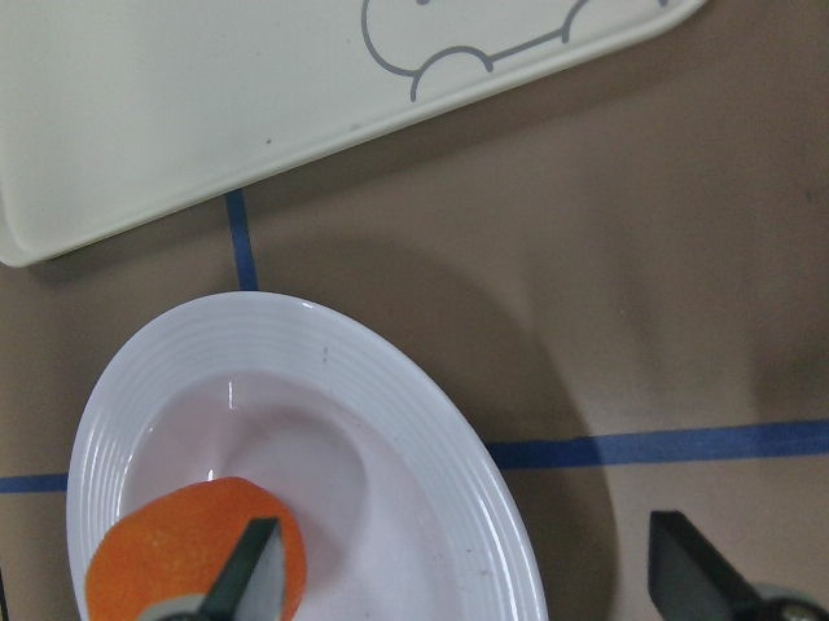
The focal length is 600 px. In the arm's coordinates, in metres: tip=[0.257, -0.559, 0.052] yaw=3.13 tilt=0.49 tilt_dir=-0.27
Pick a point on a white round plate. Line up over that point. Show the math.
White round plate: pixel (266, 388)
Where the gripper would land: (493, 501)
Gap right in the image ≈ -0.093 m
Gap up in the image ≈ 0.030 m
Image right, in the arm's axes = (cos(yaw), sin(yaw)) = (cos(3.13), sin(3.13)) = (-1.000, 0.012)
Image up, in the arm's axes = (-sin(yaw), cos(yaw)) = (-0.012, -1.000)
Move = gap right × image right + gap up × image up = -0.093 × (-1.000, 0.012) + 0.030 × (-0.012, -1.000) = (0.093, -0.031) m
Goal = tip + move = (0.257, -0.559) + (0.093, -0.031) = (0.350, -0.590) m
Distance to move = √(0.093² + (-0.031)²) = 0.098 m
Lined up before the move (within 0.02 m)? 0.098 ≥ 0.02, so no
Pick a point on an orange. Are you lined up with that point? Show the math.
Orange: pixel (165, 553)
Where the gripper would land: (493, 501)
Gap right in the image ≈ -0.105 m
Gap up in the image ≈ -0.021 m
Image right, in the arm's axes = (cos(yaw), sin(yaw)) = (cos(3.13), sin(3.13)) = (-1.000, 0.012)
Image up, in the arm's axes = (-sin(yaw), cos(yaw)) = (-0.012, -1.000)
Move = gap right × image right + gap up × image up = -0.105 × (-1.000, 0.012) + (-0.021) × (-0.012, -1.000) = (0.105, 0.020) m
Goal = tip + move = (0.257, -0.559) + (0.105, 0.020) = (0.362, -0.539) m
Distance to move = √(0.105² + 0.020²) = 0.107 m
Lined up (within 0.02 m)? 0.107 ≥ 0.02, so no
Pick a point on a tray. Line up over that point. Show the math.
Tray: pixel (145, 109)
Where the gripper would land: (493, 501)
Gap right in the image ≈ -0.172 m
Gap up in the image ≈ 0.156 m
Image right, in the arm's axes = (cos(yaw), sin(yaw)) = (cos(3.13), sin(3.13)) = (-1.000, 0.012)
Image up, in the arm's axes = (-sin(yaw), cos(yaw)) = (-0.012, -1.000)
Move = gap right × image right + gap up × image up = -0.172 × (-1.000, 0.012) + 0.156 × (-0.012, -1.000) = (0.170, -0.158) m
Goal = tip + move = (0.257, -0.559) + (0.170, -0.158) = (0.427, -0.717) m
Distance to move = √(0.170² + (-0.158)²) = 0.232 m
Lined up before the move (within 0.02 m)? 0.232 ≥ 0.02, so no
